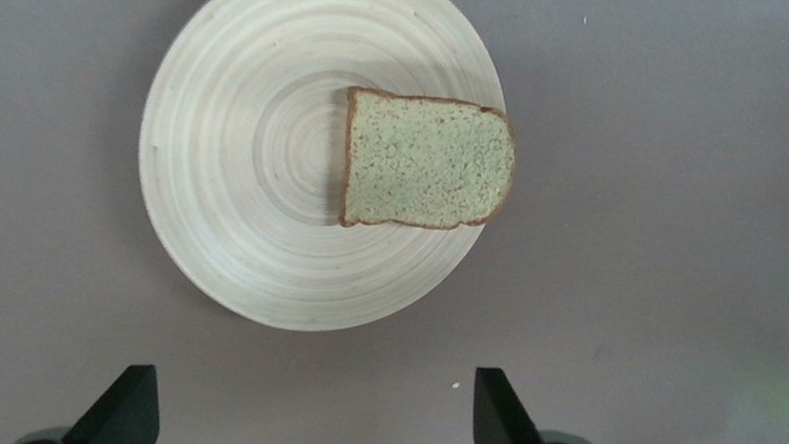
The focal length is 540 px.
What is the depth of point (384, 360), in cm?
55.0
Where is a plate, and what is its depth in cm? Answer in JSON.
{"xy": [241, 140], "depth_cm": 43.7}
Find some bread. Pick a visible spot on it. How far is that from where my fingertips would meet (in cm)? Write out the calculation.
Where the fingertips would meet: pixel (315, 399), depth: about 16.4 cm
Bread: pixel (430, 161), depth: about 45.5 cm
Forward = object depth - fingertip depth = 45.5 - 16.4 = 29.1 cm
Right of the fingertips: about 7.9 cm
Down from the fingertips: about -9.1 cm
Straight-line distance = sqrt(forward^2 + right^2 + down^2) = sqrt(29.1^2 + 7.9^2 + (-9.1)^2) = 31.5 cm
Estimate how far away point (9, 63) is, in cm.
38.9
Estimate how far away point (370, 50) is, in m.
0.444
